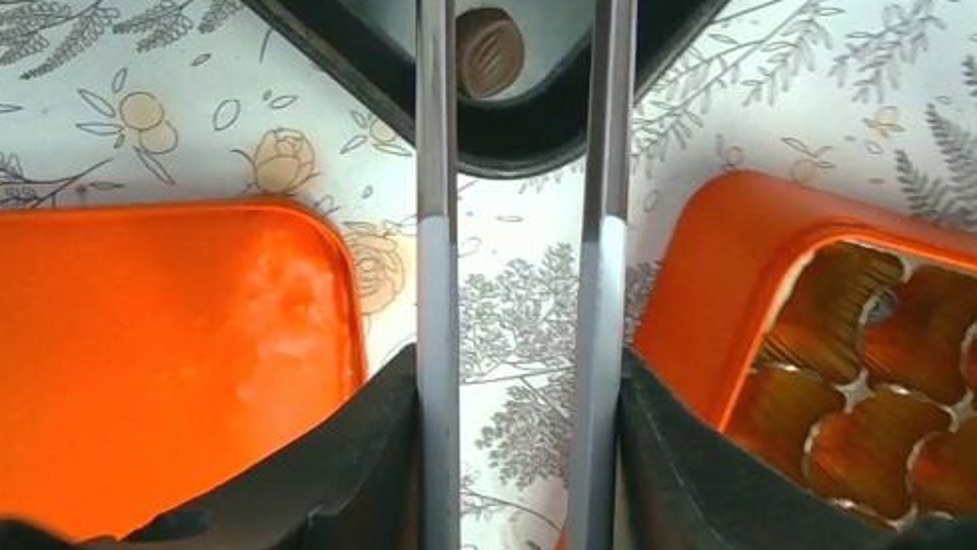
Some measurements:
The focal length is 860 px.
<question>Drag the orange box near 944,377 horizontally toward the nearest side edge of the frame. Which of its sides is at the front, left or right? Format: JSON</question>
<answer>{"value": "right"}</answer>
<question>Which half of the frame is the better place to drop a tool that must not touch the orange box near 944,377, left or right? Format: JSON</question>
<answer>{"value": "left"}</answer>
